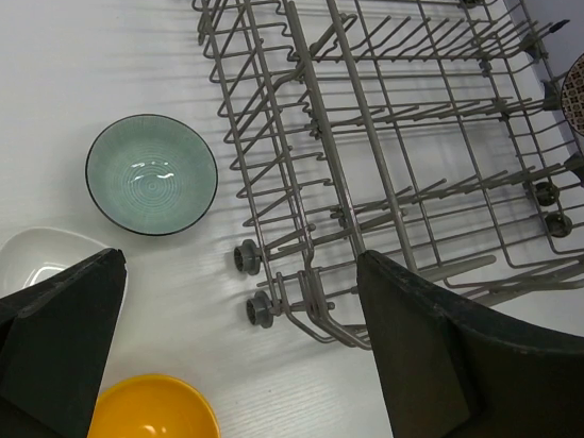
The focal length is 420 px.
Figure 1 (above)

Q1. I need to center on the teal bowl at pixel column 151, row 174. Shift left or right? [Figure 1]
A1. Left

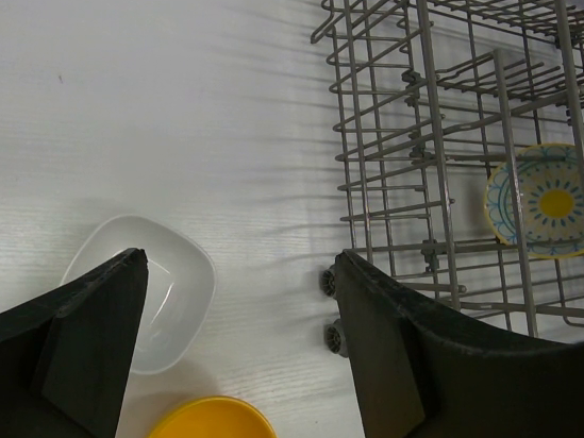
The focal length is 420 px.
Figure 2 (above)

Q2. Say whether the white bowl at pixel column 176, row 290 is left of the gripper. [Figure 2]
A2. Yes

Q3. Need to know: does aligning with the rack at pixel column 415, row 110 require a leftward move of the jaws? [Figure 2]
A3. No

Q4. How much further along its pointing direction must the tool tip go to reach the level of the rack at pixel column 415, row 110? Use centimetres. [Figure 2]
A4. 29.3 cm

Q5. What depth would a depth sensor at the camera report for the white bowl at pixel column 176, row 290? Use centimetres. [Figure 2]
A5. 34.0 cm

